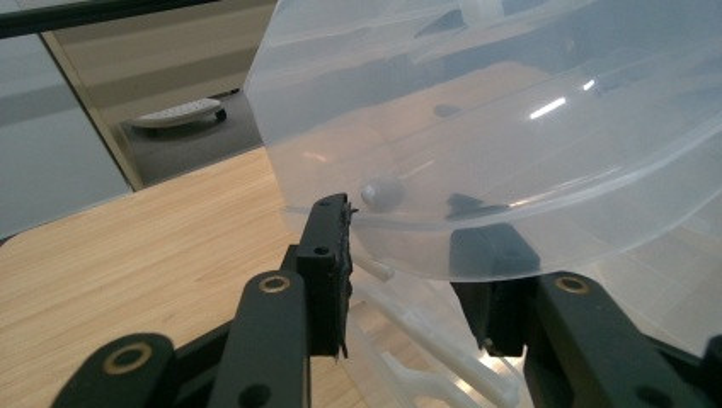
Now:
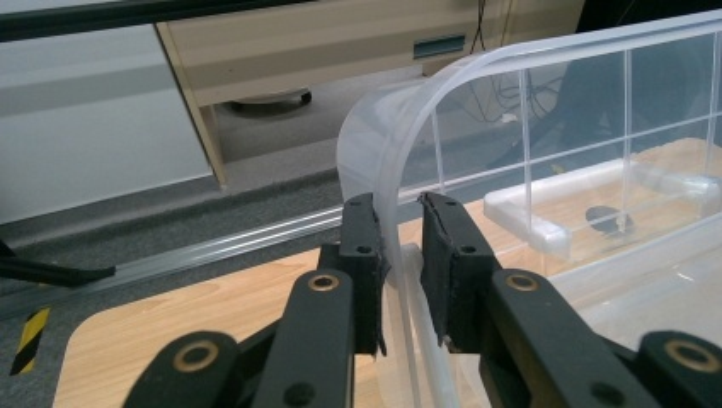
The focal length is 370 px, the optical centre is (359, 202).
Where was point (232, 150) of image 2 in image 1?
[151, 171]
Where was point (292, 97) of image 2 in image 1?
[206, 116]
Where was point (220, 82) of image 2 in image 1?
[126, 99]
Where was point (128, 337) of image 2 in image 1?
[53, 241]
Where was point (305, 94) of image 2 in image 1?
[219, 111]
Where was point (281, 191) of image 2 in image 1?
hidden
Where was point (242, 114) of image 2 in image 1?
[157, 139]
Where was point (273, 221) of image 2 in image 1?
hidden
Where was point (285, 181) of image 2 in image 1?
hidden
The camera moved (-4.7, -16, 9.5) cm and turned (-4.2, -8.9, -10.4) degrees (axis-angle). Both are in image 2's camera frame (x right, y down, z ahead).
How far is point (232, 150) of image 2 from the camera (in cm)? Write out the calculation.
Same point in image 1: (151, 171)
Lens distortion: small
Corrected for the turn = (151, 171) rotated by (4.2, 8.9, 10.4) degrees = (229, 117)
Disparity in y = 117 − 150 = -33 px
Pixels from centre = 117 − 202 = -85 px
Depth = (focal length × move down − pixels from centre × move ahead) ÷ disparity = (370 × (-16) − (-85) × 9.5) ÷ (-33) = (-5920 − (-807.5)) ÷ (-33) = -5112.5 ÷ (-33) = 154.9 cm
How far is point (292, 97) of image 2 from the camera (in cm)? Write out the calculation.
Same point in image 1: (206, 116)
Lens distortion: small
Corrected for the turn = (206, 116) rotated by (4.2, 8.9, 10.4) degrees = (287, 71)
Disparity in y = 71 − 97 = -26 px
Pixels from centre = 71 − 202 = -131 px
Depth = (focal length × move down − pixels from centre × move ahead) ÷ disparity = (370 × (-16) − (-131) × 9.5) ÷ (-26) = (-5920 − (-1244.5)) ÷ (-26) = -4675.5 ÷ (-26) = 179.8 cm
